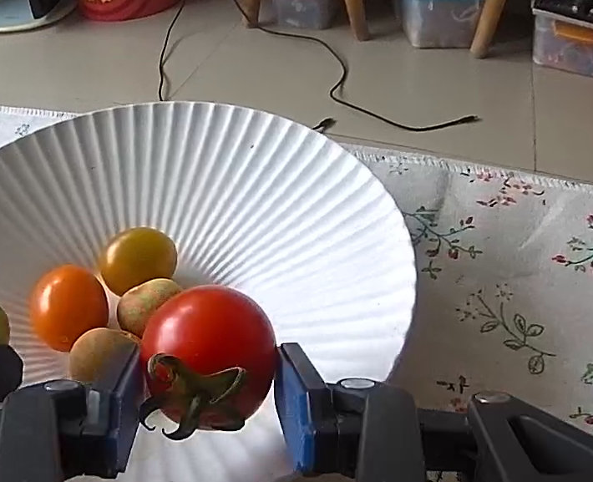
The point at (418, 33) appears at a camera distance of 106.3cm.
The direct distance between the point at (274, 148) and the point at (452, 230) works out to 8.6cm.
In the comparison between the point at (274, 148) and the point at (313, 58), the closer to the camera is the point at (274, 148).
